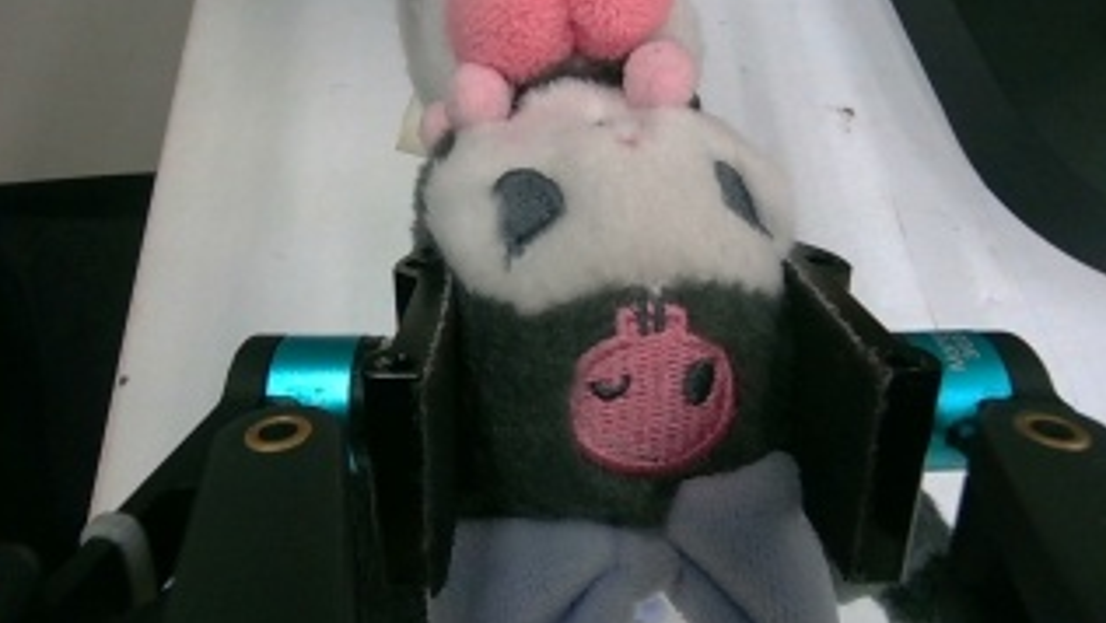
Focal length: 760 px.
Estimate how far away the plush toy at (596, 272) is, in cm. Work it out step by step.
True size ≈ 3.3 cm
Edge pixels: (458, 284), (782, 257)
Size in the image = sqrt((782 - 458)^2 + (284 - 257)^2) = 325 px
Depth = focal length * true size / size in the image = 760 * 3.3 / 325 = 7.7 cm
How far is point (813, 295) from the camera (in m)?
0.076
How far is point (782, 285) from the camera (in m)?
0.077
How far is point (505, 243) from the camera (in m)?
0.071
